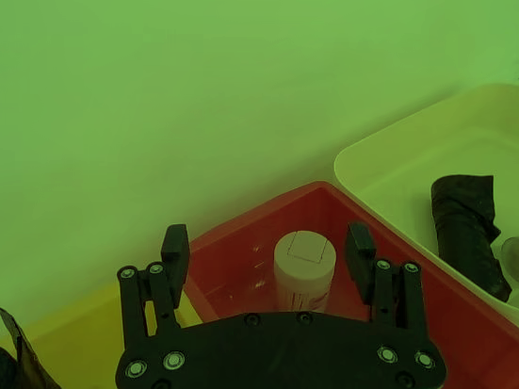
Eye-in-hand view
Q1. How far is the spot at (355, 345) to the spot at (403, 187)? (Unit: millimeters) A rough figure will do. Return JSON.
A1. {"estimate_mm": 411}

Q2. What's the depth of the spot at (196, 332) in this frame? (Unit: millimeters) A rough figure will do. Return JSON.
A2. {"estimate_mm": 107}

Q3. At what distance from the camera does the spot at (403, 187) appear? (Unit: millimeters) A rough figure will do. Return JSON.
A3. {"estimate_mm": 477}

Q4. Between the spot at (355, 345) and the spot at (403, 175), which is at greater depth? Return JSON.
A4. {"estimate": "spot at (403, 175)"}

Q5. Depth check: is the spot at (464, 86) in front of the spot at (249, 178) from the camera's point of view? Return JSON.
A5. {"estimate": false}

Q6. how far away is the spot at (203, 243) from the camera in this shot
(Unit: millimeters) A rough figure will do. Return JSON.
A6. {"estimate_mm": 330}

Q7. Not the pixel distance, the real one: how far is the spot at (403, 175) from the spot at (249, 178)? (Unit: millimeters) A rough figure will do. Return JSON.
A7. {"estimate_mm": 224}

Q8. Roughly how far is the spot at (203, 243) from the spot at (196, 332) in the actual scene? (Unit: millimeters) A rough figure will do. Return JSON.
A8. {"estimate_mm": 226}

